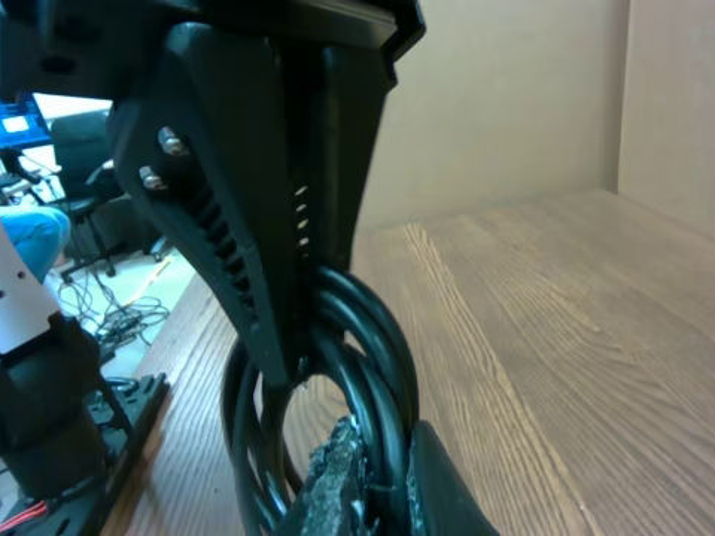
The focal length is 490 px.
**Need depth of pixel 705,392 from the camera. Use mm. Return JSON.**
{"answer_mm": 398}

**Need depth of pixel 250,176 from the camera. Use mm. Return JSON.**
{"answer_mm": 105}

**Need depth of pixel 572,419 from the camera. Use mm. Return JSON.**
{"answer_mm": 402}

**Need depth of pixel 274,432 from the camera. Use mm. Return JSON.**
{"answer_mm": 136}

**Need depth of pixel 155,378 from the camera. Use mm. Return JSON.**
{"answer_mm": 596}

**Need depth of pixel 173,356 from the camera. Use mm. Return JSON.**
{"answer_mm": 640}

